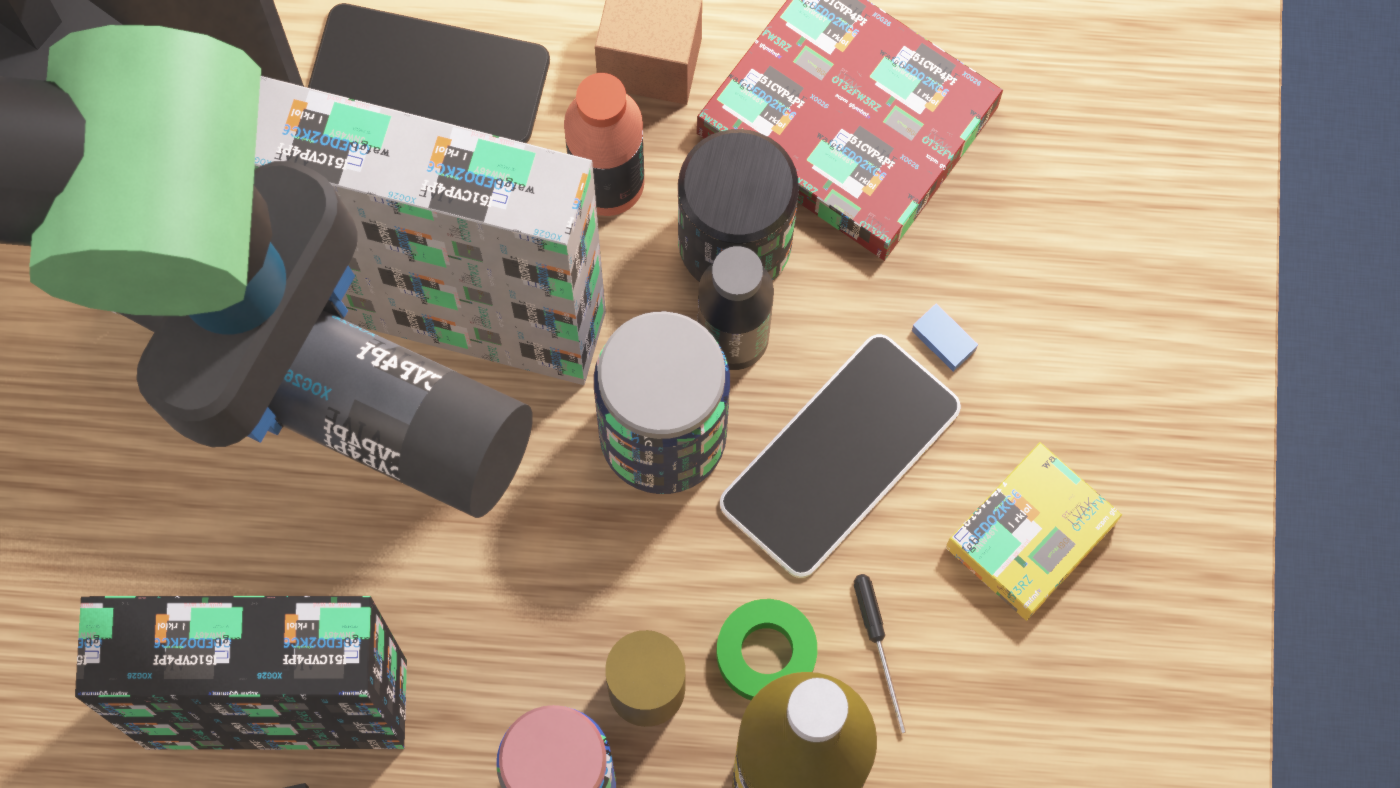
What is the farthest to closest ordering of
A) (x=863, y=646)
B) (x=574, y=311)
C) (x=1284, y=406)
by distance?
(x=1284, y=406), (x=863, y=646), (x=574, y=311)

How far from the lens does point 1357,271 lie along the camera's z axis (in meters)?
2.43

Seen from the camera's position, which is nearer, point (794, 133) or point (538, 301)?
point (538, 301)

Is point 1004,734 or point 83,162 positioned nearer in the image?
point 83,162

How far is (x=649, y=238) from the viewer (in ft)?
5.72

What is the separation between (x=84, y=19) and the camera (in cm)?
177.1

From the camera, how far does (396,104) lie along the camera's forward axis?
175.8 centimetres

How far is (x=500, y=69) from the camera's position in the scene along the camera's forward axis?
1.76 meters

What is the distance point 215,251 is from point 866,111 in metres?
0.75

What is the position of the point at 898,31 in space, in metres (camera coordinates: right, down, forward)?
(0.129, -0.236, 1.748)

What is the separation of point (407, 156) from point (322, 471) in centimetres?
30.8

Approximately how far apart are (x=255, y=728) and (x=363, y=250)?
0.938ft

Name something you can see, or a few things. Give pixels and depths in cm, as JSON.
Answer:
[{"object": "bottle", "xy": [805, 735], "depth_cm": 135.9}, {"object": "phone", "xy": [432, 70], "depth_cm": 176.5}]

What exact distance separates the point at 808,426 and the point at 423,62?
0.35 metres

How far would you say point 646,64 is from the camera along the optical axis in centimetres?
171.5

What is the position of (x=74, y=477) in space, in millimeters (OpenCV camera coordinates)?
(-395, 53, 1698)

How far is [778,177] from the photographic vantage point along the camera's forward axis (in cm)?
163.8

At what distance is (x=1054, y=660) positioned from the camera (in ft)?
5.48
